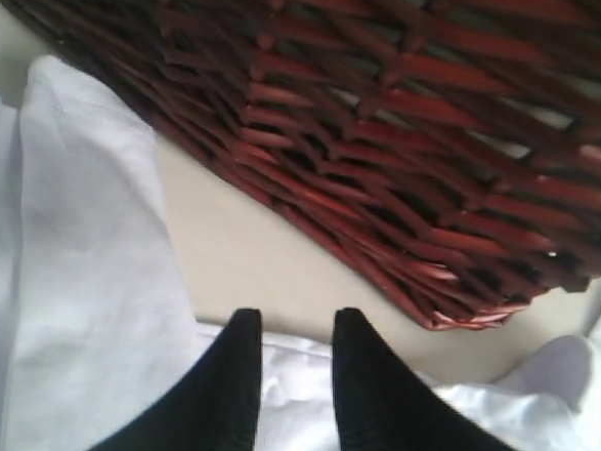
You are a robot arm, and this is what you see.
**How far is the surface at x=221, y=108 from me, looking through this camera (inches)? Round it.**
7 in.

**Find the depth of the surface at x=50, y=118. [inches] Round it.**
7 in.

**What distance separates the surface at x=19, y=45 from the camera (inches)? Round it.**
9 in.

